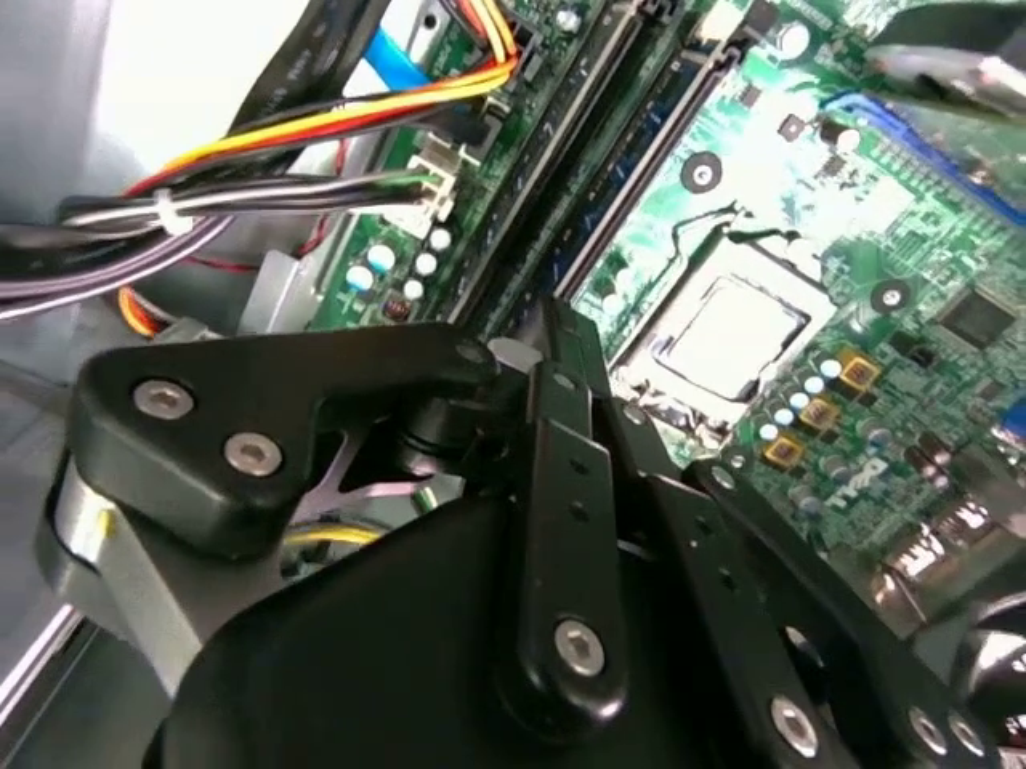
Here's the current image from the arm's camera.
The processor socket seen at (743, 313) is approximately 6 centimeters in width.
